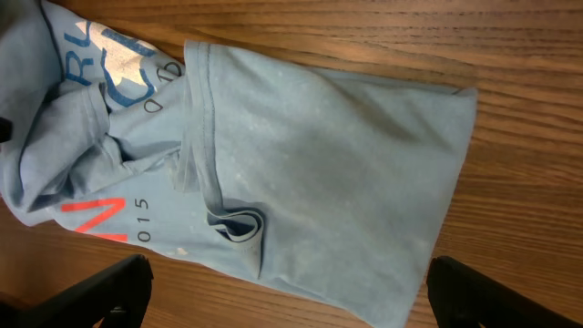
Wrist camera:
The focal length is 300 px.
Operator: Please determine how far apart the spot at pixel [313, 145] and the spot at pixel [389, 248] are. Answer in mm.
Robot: 98 mm
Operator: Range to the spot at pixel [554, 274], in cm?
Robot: 19.8 cm
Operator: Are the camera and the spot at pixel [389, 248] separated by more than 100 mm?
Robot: Yes
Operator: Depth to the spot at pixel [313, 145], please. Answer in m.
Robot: 0.220 m
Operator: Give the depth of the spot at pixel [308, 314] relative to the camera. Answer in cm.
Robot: 26.4 cm
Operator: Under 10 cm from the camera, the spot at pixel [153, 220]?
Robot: No
